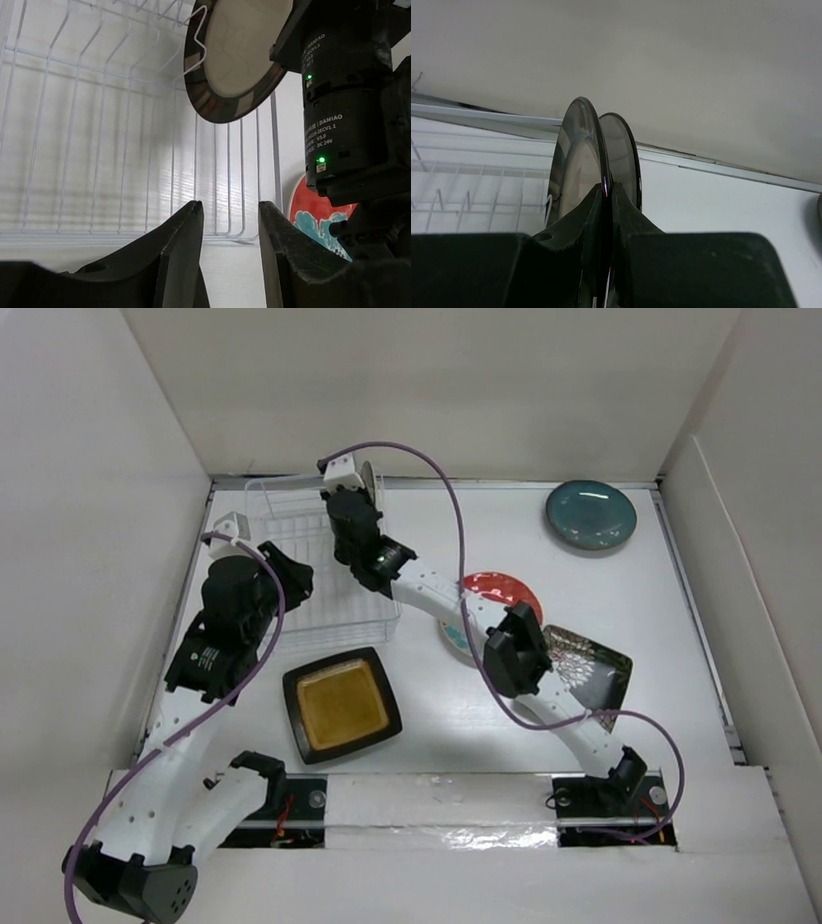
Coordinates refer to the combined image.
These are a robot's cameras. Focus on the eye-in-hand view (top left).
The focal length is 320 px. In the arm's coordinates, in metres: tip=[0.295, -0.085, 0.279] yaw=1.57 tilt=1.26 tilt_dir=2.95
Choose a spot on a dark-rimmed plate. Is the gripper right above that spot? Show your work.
Dark-rimmed plate: pixel (243, 39)
Spot straight below the gripper: (117, 247)
Error right in the image: about 0.081 m
Error up in the image: about 0.214 m
Image right, in the arm's axes = (cos(yaw), sin(yaw)) = (cos(1.57), sin(1.57)) = (0.001, 1.000)
Image up, in the arm's axes = (-sin(yaw), cos(yaw)) = (-1.000, 0.001)
Move = error right * image right + error up * image up = 0.081 * (0.001, 1.000) + 0.214 * (-1.000, 0.001) = (-0.214, 0.081) m
New position = tip + move = (0.295, -0.085) + (-0.214, 0.081) = (0.081, -0.004) m
Length of the move = sqrt((-0.214)^2 + 0.081^2) = 0.229 m
Lined up (within 0.02 m)? 0.229 >= 0.02, so no
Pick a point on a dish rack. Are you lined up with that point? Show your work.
Dish rack: pixel (100, 92)
Spot straight below the gripper: (117, 247)
Error right in the image: about -0.042 m
Error up in the image: about 0.185 m
Image right, in the arm's axes = (cos(yaw), sin(yaw)) = (cos(1.57), sin(1.57)) = (0.001, 1.000)
Image up, in the arm's axes = (-sin(yaw), cos(yaw)) = (-1.000, 0.001)
Move = error right * image right + error up * image up = -0.042 * (0.001, 1.000) + 0.185 * (-1.000, 0.001) = (-0.185, -0.042) m
New position = tip + move = (0.295, -0.085) + (-0.185, -0.042) = (0.110, -0.127) m
Length of the move = sqrt((-0.185)^2 + (-0.042)^2) = 0.190 m
Lined up (within 0.02 m)? 0.190 >= 0.02, so no
